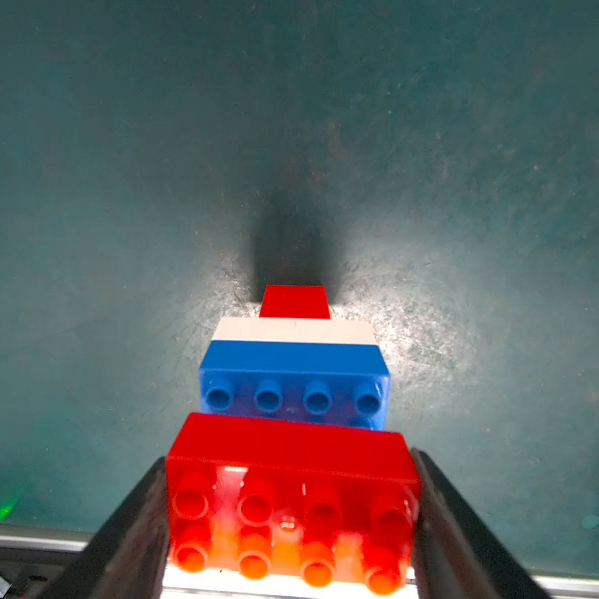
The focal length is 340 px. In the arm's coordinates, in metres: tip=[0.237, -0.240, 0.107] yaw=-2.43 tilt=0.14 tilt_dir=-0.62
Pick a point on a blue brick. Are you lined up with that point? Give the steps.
Blue brick: at (293, 384)
Where the gripper would land: (286, 481)
Offset right in the picture ≈ 0.001 m
Offset up in the picture ≈ 0.018 m
Picture right, in the arm's axes = (cos(yaw), sin(yaw)) = (cos(-2.43), sin(-2.43)) = (-0.757, -0.653)
Picture up, in the arm's axes = (-sin(yaw), cos(yaw)) = (0.653, -0.757)
Move = offset right · picture right + offset up · picture up = 0.001 · (-0.757, -0.653) + 0.018 · (0.653, -0.757) = (0.011, -0.014) m
New position = tip + move = (0.237, -0.240) + (0.011, -0.014) = (0.248, -0.254) m
Length of the move = √(0.011² + (-0.014)²) = 0.018 m
Lined up (within 0.02 m)? 0.018 < 0.02, so yes
